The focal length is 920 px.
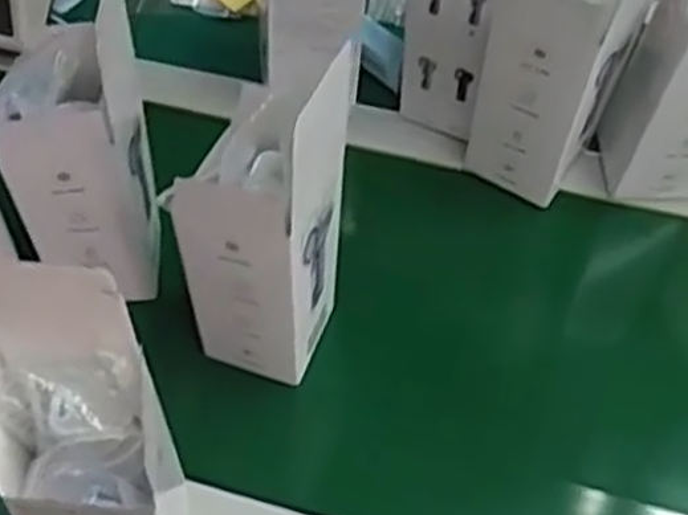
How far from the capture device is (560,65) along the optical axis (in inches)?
23.45

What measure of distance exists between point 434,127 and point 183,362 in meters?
0.279

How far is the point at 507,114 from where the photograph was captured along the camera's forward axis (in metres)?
0.657

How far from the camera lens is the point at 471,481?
0.853 meters

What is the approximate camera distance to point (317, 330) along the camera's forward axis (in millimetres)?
626

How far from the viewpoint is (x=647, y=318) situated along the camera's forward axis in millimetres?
888

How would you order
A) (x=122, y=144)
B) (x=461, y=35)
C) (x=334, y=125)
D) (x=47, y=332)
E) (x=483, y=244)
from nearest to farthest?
(x=47, y=332) < (x=334, y=125) < (x=122, y=144) < (x=461, y=35) < (x=483, y=244)

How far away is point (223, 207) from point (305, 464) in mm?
384

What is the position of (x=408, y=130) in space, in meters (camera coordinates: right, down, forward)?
(0.051, -0.102, 0.746)

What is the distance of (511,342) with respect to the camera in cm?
81.7

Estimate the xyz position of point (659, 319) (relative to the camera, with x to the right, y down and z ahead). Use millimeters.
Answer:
(295, 59, 885)

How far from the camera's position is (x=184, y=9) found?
820 millimetres

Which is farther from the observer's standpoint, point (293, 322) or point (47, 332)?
point (293, 322)

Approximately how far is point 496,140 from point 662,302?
295 millimetres

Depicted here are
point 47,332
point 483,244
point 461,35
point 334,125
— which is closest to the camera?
point 47,332

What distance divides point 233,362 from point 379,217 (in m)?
0.208

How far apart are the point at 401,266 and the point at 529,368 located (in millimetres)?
160

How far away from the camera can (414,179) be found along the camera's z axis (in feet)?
2.486

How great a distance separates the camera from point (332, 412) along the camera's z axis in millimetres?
809

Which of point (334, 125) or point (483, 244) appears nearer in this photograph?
point (334, 125)

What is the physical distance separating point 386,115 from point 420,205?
0.079 meters

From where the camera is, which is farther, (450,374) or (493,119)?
(450,374)

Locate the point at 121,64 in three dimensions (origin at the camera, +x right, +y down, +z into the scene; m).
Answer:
(-0.125, -0.109, 0.512)
